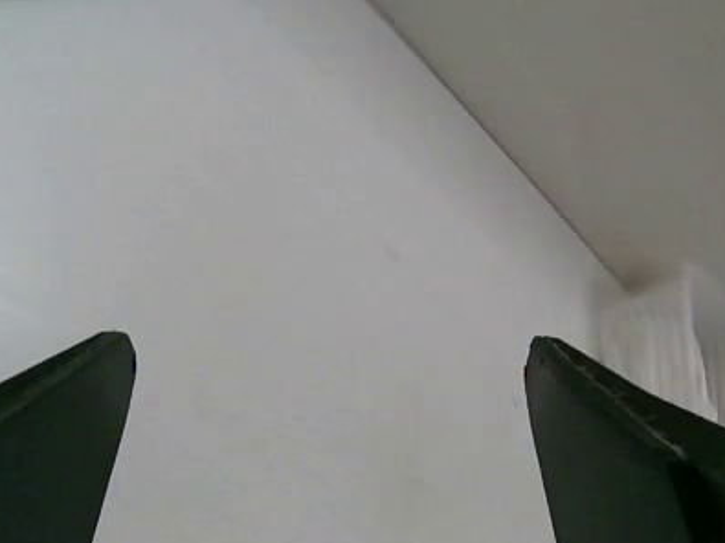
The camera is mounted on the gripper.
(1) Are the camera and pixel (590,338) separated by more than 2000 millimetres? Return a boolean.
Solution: False
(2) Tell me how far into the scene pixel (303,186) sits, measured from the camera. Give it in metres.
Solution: 0.440
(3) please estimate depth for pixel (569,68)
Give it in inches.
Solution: 21.6
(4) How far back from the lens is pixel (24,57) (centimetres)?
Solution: 30.4
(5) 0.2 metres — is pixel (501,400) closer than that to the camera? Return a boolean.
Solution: False
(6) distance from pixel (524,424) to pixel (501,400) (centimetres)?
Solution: 4.5
